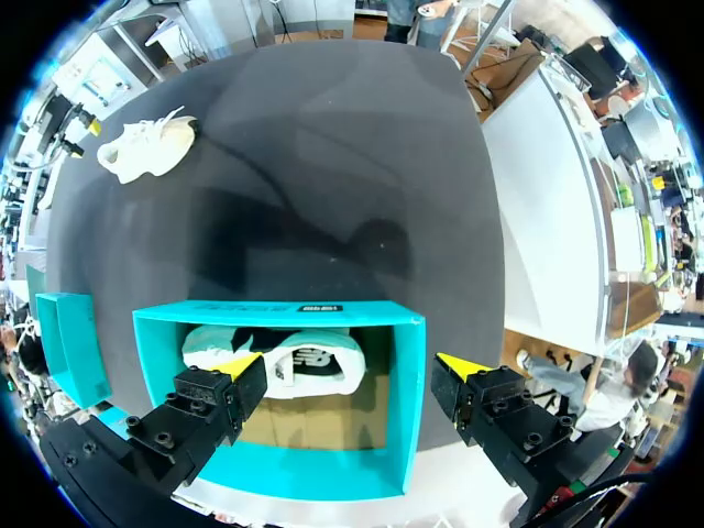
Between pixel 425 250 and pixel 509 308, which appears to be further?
pixel 509 308

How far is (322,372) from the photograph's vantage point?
11.61 inches

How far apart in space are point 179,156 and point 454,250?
0.574 meters

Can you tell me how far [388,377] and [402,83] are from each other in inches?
23.30

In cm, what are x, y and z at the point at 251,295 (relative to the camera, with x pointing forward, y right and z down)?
(35.4, -16.1, 4.2)

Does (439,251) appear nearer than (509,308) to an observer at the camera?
Yes

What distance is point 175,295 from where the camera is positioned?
1.132 feet

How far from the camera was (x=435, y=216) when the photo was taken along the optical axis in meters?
0.374

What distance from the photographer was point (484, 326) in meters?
0.376

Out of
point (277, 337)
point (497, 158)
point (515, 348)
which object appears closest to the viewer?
point (277, 337)

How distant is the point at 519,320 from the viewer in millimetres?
847

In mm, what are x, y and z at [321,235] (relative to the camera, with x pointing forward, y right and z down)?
(363, -45, -53)

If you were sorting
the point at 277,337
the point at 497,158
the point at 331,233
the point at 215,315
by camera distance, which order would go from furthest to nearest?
the point at 497,158 > the point at 331,233 > the point at 277,337 > the point at 215,315

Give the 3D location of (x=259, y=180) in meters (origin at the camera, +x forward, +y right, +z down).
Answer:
(0.359, -0.157, -0.152)

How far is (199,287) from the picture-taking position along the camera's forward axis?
1.144 feet

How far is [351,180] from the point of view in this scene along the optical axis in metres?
0.368

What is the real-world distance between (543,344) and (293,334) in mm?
1861

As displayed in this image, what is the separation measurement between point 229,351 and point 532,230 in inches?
42.39

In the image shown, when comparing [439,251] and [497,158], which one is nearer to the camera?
[439,251]

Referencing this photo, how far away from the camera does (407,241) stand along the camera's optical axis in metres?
0.371

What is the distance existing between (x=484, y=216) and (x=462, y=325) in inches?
8.16

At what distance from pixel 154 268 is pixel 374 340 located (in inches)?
17.50

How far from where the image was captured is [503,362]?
119.9 cm
